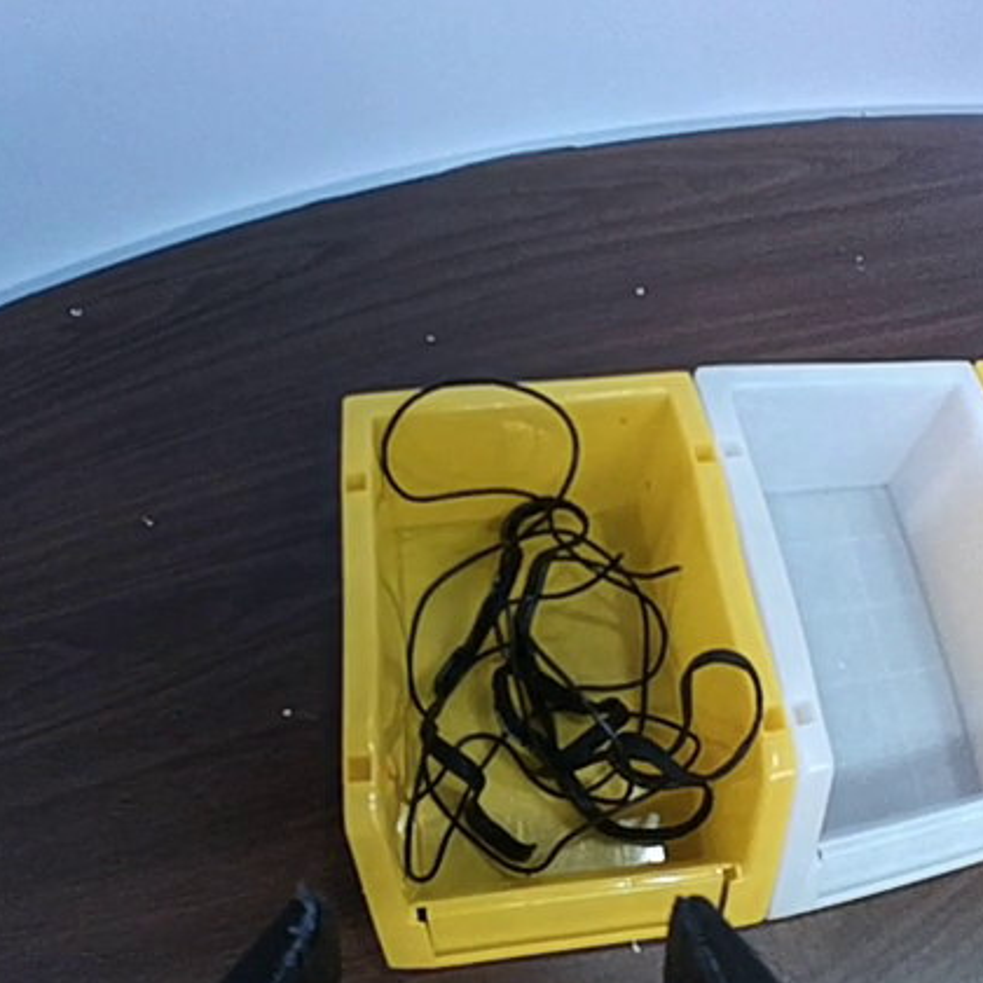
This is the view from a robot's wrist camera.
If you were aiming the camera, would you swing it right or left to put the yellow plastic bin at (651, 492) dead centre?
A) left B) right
B

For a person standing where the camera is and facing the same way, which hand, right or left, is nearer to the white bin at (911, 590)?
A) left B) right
B

